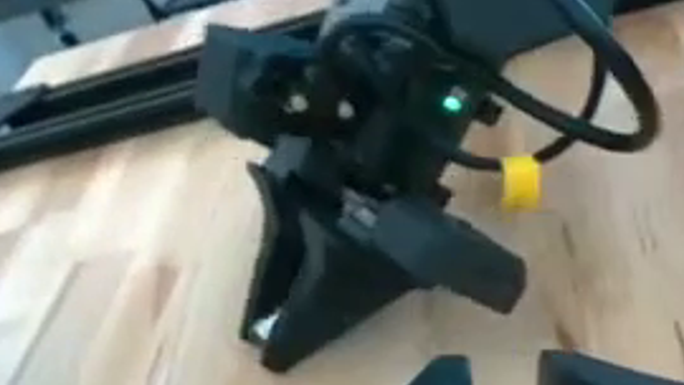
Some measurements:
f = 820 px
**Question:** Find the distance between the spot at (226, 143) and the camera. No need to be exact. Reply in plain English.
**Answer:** Depth: 529 millimeters.

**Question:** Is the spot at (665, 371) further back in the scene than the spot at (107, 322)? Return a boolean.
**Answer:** false

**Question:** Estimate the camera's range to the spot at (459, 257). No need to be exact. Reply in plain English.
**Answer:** About 285 millimeters.

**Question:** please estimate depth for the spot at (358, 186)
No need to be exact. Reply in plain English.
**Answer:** Approximately 324 millimeters.

